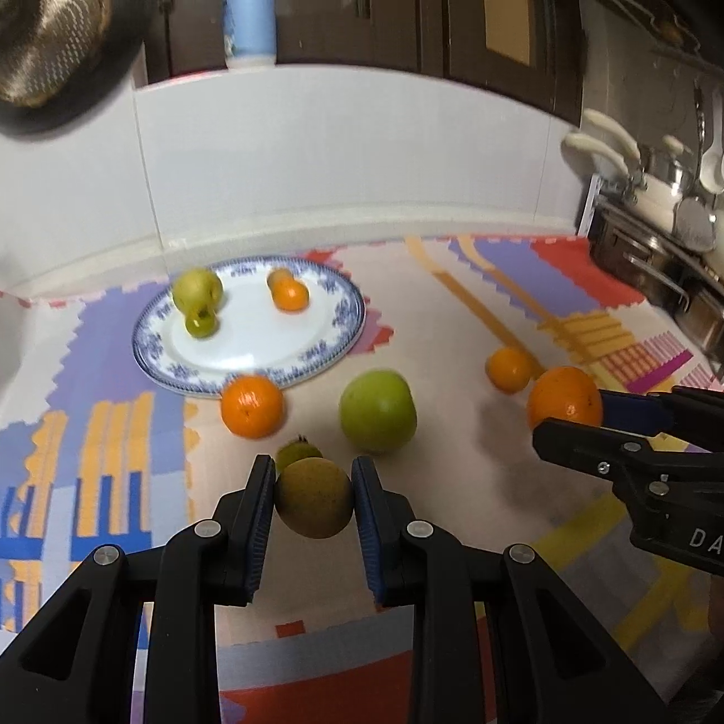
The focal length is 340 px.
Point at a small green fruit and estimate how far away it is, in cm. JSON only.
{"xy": [200, 323], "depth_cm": 28.1}
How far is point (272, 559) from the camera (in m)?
0.162
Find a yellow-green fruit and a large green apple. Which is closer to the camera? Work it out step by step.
Yellow-green fruit: at (312, 496), depth ≈ 10.0 cm
Large green apple: at (377, 411), depth ≈ 18.5 cm
Depths: 10.0 < 18.5
Closer to the camera: yellow-green fruit
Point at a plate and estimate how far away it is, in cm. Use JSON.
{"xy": [256, 338], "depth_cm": 29.4}
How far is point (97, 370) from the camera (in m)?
0.276
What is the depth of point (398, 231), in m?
0.416
